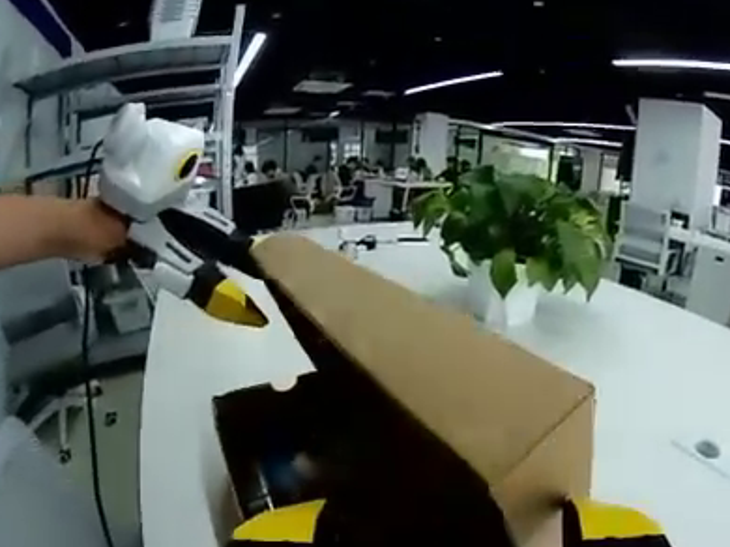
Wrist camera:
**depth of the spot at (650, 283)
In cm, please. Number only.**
274.8

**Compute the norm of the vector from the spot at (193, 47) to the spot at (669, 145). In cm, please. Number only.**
546.1

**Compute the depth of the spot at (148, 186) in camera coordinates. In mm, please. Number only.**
253

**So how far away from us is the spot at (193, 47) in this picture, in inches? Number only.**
72.0

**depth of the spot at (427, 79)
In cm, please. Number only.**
561.3

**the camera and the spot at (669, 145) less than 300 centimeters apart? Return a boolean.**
false

